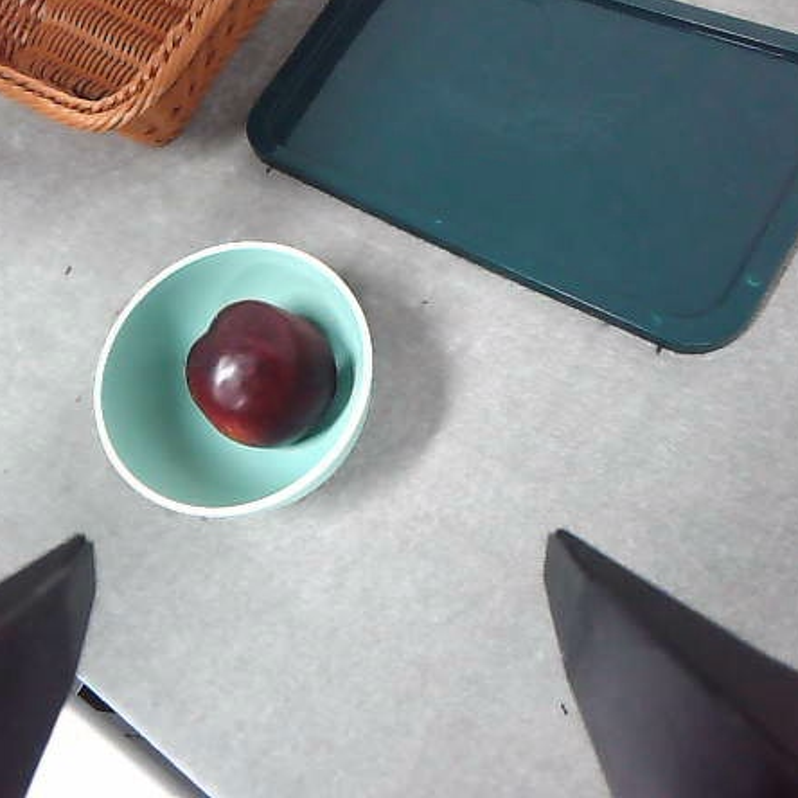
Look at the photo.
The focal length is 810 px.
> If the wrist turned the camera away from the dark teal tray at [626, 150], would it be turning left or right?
left
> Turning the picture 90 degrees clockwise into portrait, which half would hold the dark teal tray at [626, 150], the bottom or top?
bottom
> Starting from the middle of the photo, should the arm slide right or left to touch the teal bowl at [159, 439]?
left
